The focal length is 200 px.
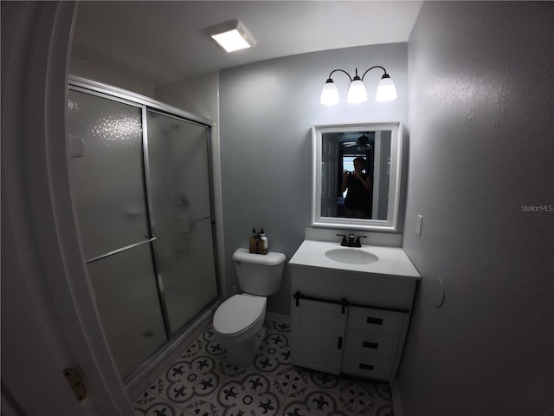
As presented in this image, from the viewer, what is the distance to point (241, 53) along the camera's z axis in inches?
60.1

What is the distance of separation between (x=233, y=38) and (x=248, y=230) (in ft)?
4.69

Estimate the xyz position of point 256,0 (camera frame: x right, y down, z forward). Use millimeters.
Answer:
(-106, -1084, 1061)

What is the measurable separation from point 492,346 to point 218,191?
1870 millimetres

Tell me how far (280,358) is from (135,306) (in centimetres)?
113

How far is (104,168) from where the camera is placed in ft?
3.94

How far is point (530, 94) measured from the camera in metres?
0.47

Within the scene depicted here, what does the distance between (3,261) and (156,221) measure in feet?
4.23

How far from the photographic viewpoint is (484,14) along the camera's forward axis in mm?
614

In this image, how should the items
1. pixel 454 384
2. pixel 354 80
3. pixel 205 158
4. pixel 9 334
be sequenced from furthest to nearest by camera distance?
pixel 205 158
pixel 354 80
pixel 454 384
pixel 9 334

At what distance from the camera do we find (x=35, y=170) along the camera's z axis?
13.5 inches

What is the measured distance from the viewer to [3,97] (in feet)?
1.04

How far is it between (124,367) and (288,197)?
1.63m

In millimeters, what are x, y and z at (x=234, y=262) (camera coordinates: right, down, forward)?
(-401, 507, 1898)

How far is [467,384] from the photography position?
633 millimetres

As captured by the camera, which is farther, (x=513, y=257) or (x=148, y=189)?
(x=148, y=189)

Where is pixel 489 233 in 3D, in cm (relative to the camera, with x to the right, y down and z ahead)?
(62, 7, 59)

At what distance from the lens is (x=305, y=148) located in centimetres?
162

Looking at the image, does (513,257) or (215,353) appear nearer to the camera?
(513,257)

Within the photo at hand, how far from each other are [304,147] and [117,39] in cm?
145

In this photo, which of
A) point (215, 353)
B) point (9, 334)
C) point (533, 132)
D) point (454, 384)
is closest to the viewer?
point (9, 334)

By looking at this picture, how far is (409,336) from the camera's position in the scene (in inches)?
45.8

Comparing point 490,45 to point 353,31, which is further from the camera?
point 353,31
